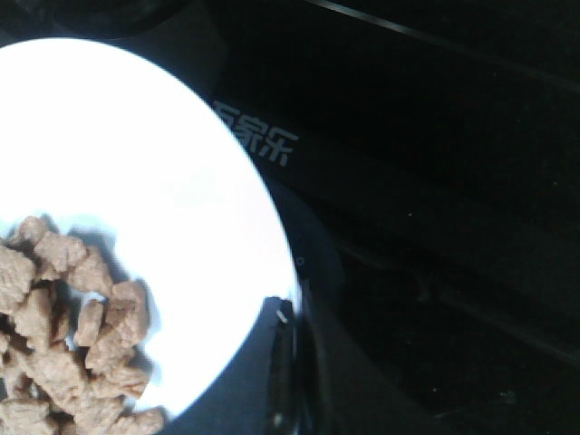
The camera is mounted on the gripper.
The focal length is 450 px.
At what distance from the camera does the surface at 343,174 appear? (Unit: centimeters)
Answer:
19.0
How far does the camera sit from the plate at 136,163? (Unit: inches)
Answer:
5.5
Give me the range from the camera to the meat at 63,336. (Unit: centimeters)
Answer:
15.0
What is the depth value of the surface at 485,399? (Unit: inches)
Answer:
6.5
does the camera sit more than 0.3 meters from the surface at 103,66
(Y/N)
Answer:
N
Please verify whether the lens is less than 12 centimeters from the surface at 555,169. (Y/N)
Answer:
N
